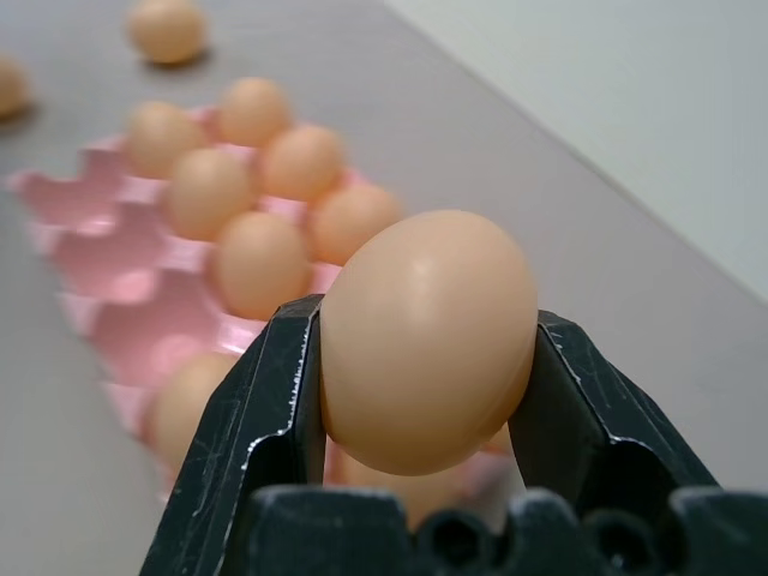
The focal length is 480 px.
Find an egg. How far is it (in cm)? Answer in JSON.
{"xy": [427, 336], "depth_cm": 6.9}
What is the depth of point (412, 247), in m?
0.08
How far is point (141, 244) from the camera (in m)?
0.21
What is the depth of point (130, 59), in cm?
32.5
